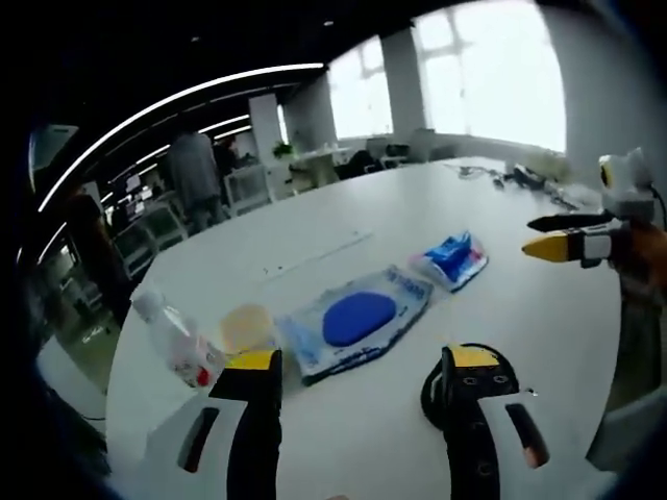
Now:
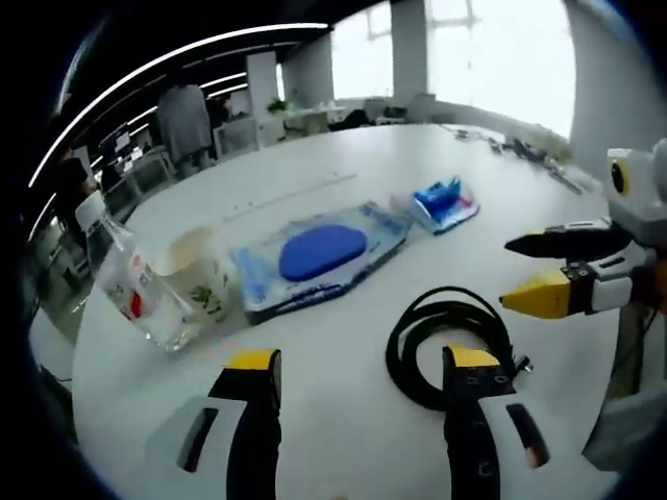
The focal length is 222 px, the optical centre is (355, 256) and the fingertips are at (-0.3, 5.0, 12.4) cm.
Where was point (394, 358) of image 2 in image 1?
[428, 401]
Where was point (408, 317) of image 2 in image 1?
[436, 369]
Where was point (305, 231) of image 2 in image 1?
[342, 300]
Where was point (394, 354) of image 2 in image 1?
[428, 398]
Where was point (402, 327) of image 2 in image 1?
[434, 376]
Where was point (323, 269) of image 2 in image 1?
[362, 334]
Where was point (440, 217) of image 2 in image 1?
[455, 275]
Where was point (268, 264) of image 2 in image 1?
[313, 331]
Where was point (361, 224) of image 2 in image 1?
[388, 290]
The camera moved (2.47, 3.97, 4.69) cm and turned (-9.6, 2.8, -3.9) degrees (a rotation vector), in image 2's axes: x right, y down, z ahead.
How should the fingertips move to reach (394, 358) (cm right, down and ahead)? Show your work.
Match in image 1: (428, 401)
Lens distortion: too large to triangulate
Depth ≈ 16.0 cm
Right of the camera ≈ 3.0 cm
Down from the camera ≈ 8.0 cm
Offset = (right, down, depth) - fingertips = (3.0, 8.0, 16.0) - (-0.3, 5.0, 12.4) = (3.3, 3.0, 3.6) cm
Between the fingers? no
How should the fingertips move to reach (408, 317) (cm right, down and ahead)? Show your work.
Match in image 1: (436, 369)
Lens distortion: too large to triangulate
Depth ≈ 18.7 cm
Right of the camera ≈ 4.6 cm
Down from the camera ≈ 5.3 cm
Offset = (right, down, depth) - fingertips = (4.6, 5.3, 18.7) - (-0.3, 5.0, 12.4) = (4.9, 0.3, 6.3) cm
Between the fingers? no
